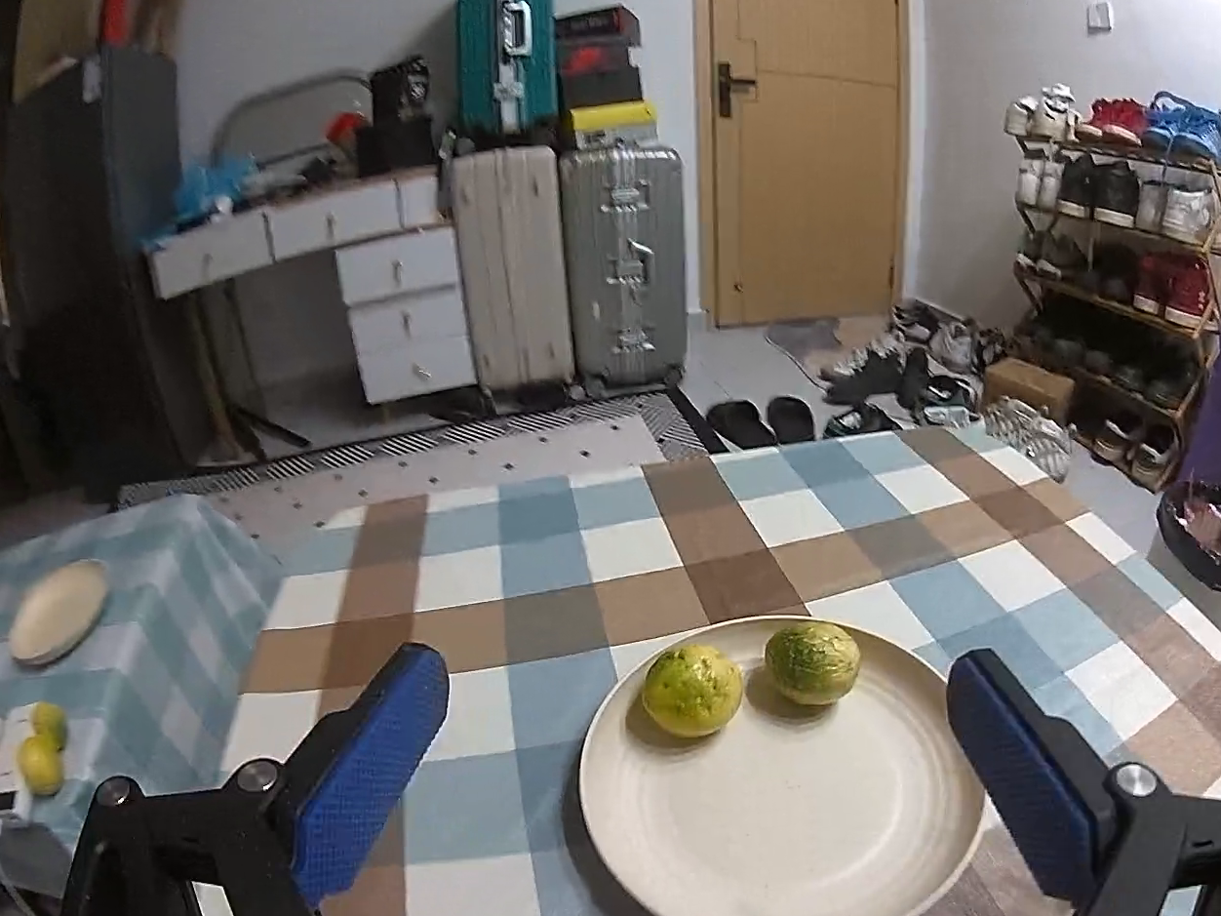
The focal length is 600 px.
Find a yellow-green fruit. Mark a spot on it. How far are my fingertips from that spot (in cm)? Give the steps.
Where the fingertips would meet: pixel (696, 630), depth ≈ 13.1 cm
Yellow-green fruit: pixel (692, 689), depth ≈ 27.3 cm
Ahead = object depth − fingertip depth = 27.3 − 13.1 = 14.2 cm
Right of the fingertips ≈ -0.2 cm
Down from the fingertips ≈ 6.7 cm
Straight-line distance = √(ahead² + right² + down²) = √(14.2² + (-0.2)² + 6.7²) = 15.7 cm
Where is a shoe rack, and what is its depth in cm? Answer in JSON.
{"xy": [1034, 279], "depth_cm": 150.0}
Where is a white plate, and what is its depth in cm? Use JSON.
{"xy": [801, 829], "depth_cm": 24.6}
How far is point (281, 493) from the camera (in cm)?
136.8
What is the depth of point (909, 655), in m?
0.308
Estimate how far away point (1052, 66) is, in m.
1.402
